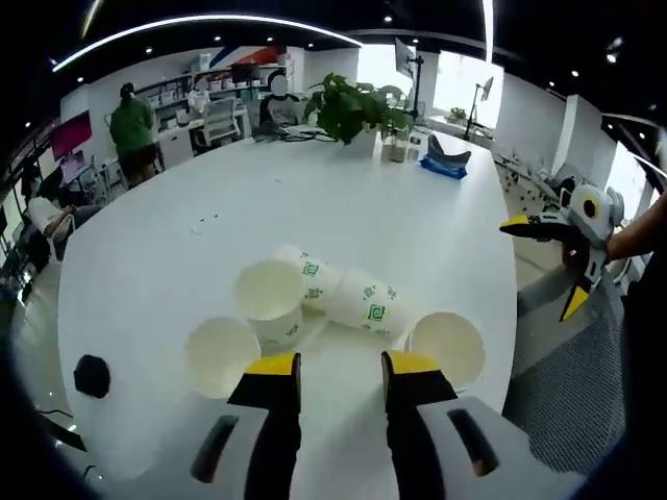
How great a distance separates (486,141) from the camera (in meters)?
2.38

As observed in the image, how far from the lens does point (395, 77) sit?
405.6 centimetres

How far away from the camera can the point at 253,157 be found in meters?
0.72

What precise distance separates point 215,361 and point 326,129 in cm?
77.9

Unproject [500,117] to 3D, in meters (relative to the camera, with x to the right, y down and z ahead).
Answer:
(3.713, -3.024, 3.307)

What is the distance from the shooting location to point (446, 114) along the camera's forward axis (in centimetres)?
415.0

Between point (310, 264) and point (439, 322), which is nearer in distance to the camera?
point (439, 322)

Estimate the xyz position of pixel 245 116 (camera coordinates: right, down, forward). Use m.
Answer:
(-1.278, -1.824, 2.419)

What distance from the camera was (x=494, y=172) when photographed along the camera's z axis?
88.4 cm

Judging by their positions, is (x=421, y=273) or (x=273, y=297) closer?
(x=273, y=297)

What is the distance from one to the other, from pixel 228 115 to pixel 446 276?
119.22 inches

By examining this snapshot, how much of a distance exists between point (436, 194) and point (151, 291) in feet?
2.29

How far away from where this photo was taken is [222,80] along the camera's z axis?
3.42 meters

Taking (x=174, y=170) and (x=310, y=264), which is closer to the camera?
(x=310, y=264)

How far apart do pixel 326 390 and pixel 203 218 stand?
1.392 ft

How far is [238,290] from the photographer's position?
0.19 metres

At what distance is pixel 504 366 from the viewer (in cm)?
20.5
